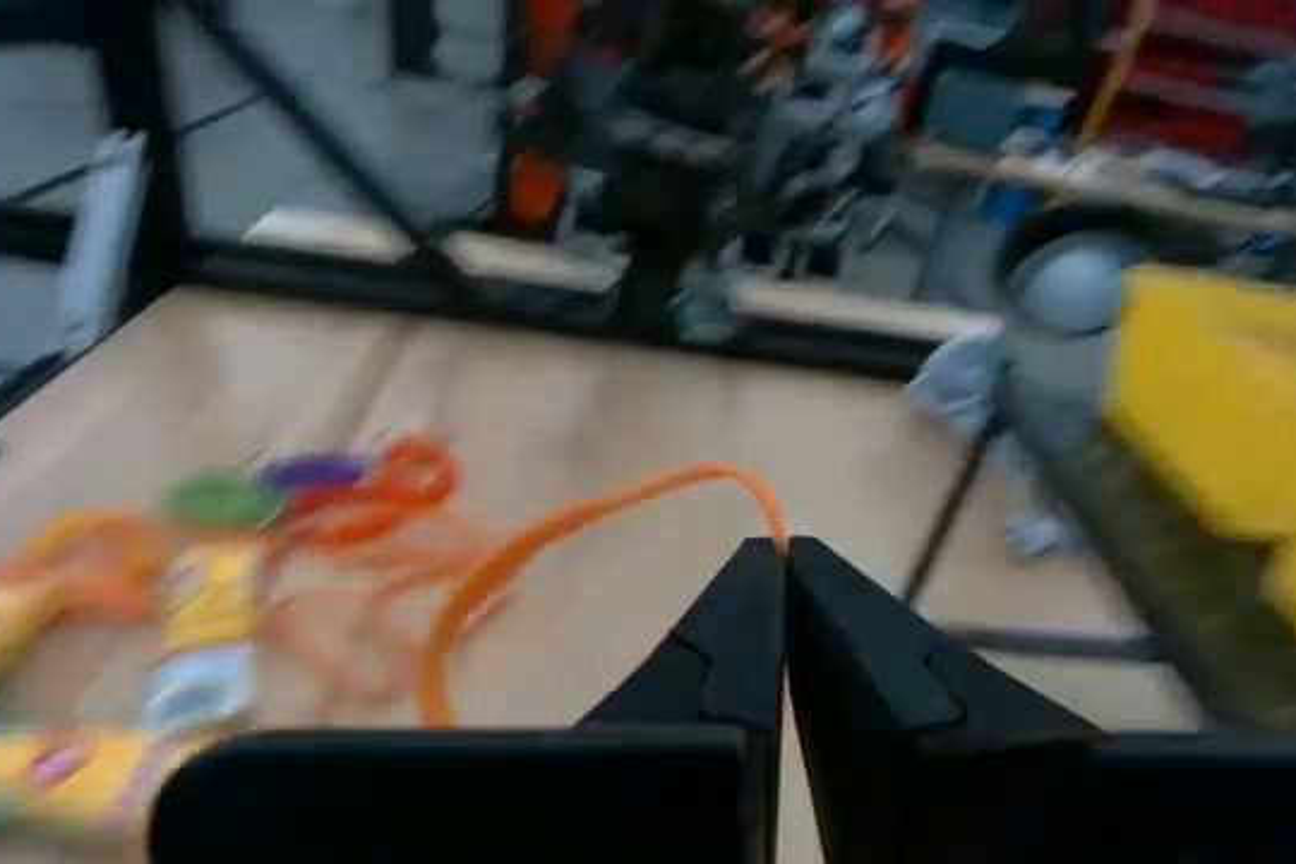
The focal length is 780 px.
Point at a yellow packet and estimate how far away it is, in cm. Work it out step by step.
Location: (205, 673)
Edges: (165, 634), (253, 639)
Size in the image = sqrt((253 - 165)^2 + (639 - 634)^2) = 88 px
Actual size ≈ 3.4 cm
Distance from the camera = focal length * actual size / size in the image = 780 * 3.4 / 88 = 30.1 cm
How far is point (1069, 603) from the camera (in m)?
0.460
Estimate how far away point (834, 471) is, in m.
0.535
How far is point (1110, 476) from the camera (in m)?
0.285
